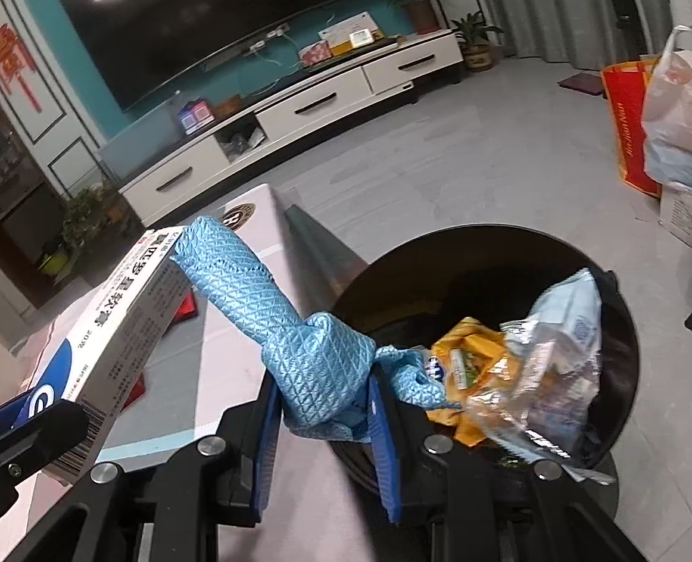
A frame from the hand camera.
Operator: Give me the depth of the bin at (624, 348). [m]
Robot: 0.179m
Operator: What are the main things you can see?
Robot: Blue cloth, medicine box, black bin, wrappers, table, TV cabinet, TV, plants, bags
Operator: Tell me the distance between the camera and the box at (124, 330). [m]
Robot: 0.134m
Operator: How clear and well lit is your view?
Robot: The indoor scene is lit well enough to make things out, though the picture is a little soft.
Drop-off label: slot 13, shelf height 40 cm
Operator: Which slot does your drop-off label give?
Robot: Slot 13
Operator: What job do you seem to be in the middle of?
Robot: Possibly throwing away a blue cloth
